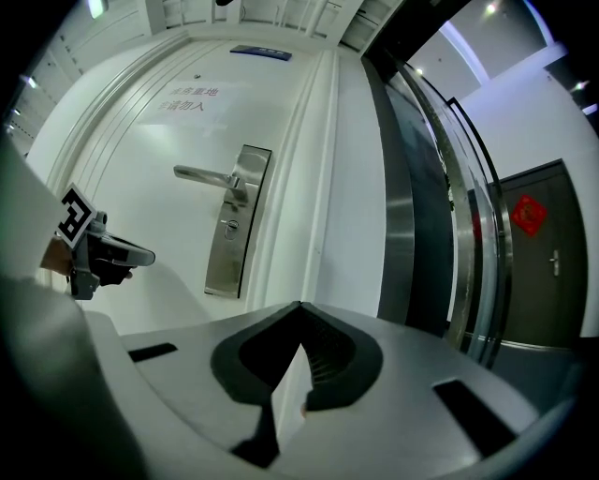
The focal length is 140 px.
**The surface at column 393, row 204 and the surface at column 265, row 207: which of them is farther from the lens?**
surface at column 393, row 204

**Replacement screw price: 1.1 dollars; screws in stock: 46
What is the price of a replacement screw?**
A replacement screw costs 1.1 dollars.

**From where this photo was taken, how far away is the keyhole near column 231, row 226 in cm?**
25.8

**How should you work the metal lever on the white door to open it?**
Grip it, press down, then push or pull gently

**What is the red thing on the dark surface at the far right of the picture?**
A red diamond-shaped decoration

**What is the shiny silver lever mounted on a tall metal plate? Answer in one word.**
Handle

